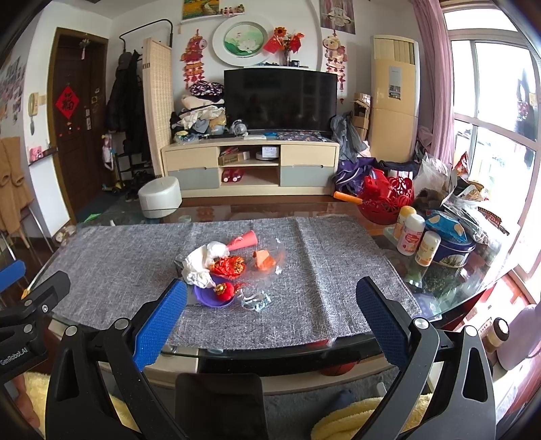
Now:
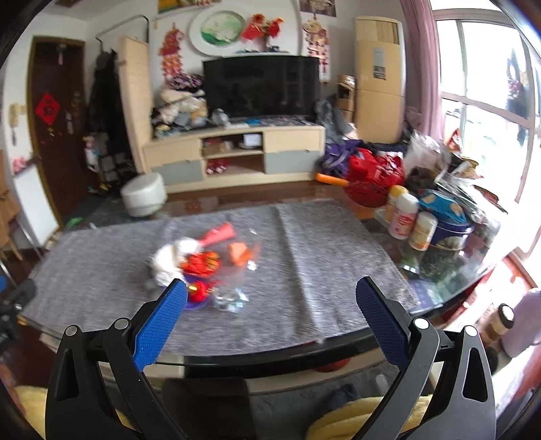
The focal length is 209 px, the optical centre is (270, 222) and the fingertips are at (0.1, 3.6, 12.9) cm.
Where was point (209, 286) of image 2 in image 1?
[235, 287]
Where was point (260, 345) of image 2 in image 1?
[281, 341]
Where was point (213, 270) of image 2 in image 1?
[239, 273]
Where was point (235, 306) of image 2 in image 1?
[259, 306]
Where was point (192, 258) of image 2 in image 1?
[220, 261]
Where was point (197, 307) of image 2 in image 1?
[223, 305]
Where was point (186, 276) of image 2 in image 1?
[214, 277]
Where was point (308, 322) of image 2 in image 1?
[324, 322]
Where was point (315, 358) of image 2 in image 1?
[324, 359]
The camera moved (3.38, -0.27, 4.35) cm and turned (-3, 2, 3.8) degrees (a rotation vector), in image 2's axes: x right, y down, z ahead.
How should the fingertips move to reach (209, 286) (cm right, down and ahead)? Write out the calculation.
Same point in image 1: (235, 287)
Lens distortion: too large to triangulate
Estimated depth ≈ 33.5 cm
Right of the camera ≈ -10.4 cm
Down from the camera ≈ 11.0 cm
Offset = (right, down, depth) − fingertips = (-10.4, 11.0, 33.5) − (0.1, 3.6, 12.9) = (-10.5, 7.4, 20.6) cm
Would closing now pinch that exact spot? no
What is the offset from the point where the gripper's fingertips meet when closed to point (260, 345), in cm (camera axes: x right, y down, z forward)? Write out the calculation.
Same point in image 1: (281, 341)
Lens distortion: too large to triangulate
Estimated depth ≈ 26.2 cm
Right of the camera ≈ -1.4 cm
Down from the camera ≈ 17.5 cm
Offset = (right, down, depth) − fingertips = (-1.4, 17.5, 26.2) − (0.1, 3.6, 12.9) = (-1.5, 13.9, 13.3) cm
Would closing now pinch that exact spot? no
